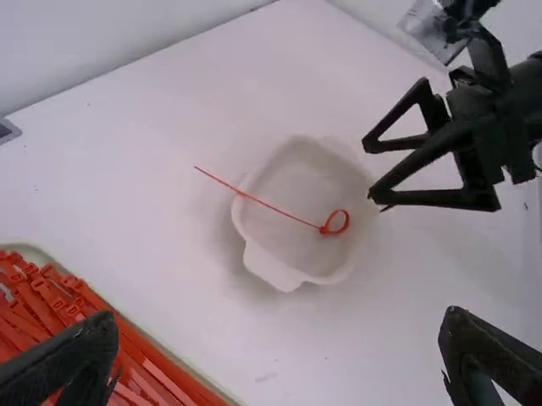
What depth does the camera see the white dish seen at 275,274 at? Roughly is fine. roughly 299 mm
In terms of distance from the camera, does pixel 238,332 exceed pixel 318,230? no
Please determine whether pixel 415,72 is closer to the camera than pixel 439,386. no
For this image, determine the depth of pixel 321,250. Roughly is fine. roughly 381 mm
